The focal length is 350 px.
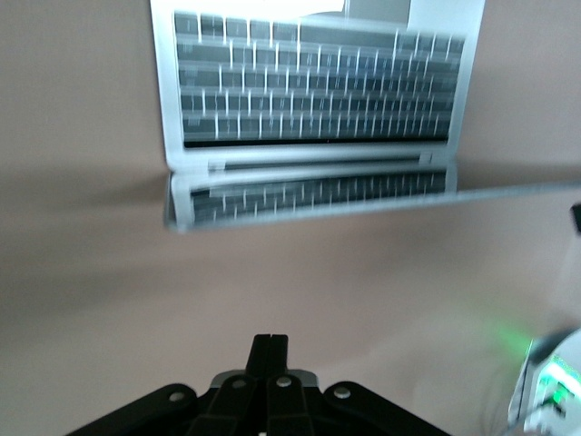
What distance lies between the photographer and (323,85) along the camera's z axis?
1.051ft

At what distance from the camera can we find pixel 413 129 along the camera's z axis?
36.9 centimetres

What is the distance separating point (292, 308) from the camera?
1.318 ft

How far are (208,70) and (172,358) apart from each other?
28.8cm

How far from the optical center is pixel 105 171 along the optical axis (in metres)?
0.287

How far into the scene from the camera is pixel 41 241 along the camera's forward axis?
29.0 centimetres

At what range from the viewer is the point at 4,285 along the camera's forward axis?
11.51 inches

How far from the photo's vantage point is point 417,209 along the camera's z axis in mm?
411

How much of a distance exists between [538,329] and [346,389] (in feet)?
2.104

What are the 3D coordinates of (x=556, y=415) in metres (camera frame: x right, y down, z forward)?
(0.457, 0.337, 0.609)

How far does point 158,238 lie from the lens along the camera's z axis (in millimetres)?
322

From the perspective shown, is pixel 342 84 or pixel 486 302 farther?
pixel 486 302

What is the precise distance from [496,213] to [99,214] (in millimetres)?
459

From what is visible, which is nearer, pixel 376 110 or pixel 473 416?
pixel 376 110

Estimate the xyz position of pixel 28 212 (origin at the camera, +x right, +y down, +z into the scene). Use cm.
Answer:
(-21.2, -0.8, 27.9)

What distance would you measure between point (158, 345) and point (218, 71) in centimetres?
27.3

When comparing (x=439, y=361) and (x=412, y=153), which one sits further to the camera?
(x=439, y=361)
